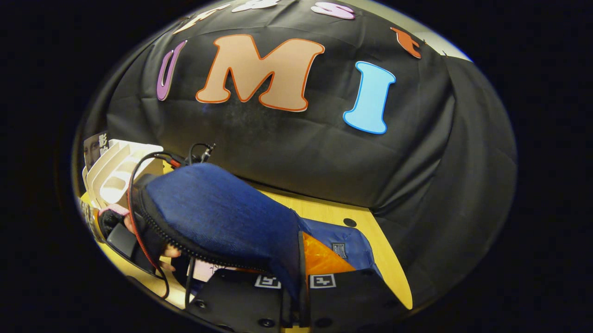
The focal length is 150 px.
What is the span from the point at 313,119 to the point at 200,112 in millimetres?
399

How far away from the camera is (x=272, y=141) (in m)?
0.468

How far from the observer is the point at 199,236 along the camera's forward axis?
0.214ft

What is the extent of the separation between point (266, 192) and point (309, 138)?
27.0 cm

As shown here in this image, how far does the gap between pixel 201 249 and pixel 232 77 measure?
1.605ft

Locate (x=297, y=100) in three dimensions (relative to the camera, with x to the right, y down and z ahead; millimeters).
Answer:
(1, -246, 408)

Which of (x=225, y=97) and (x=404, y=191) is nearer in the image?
(x=225, y=97)

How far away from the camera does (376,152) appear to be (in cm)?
48.1

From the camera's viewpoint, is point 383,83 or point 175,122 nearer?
point 383,83

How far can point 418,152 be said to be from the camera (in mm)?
476

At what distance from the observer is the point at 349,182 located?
53.4 centimetres

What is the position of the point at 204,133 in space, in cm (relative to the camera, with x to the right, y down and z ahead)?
(-33.9, -15.6, 44.9)

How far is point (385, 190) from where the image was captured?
0.550 metres

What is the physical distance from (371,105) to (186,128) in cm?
68.1

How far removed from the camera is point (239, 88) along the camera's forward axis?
367 millimetres

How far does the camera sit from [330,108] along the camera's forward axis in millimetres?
421

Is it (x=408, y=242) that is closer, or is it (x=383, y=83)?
(x=383, y=83)

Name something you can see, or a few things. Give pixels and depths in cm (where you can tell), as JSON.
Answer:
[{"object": "white bookshelf", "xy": [116, 170]}, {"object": "black cloth wall", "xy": [324, 152], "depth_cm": 48.4}, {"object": "book", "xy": [206, 269]}]
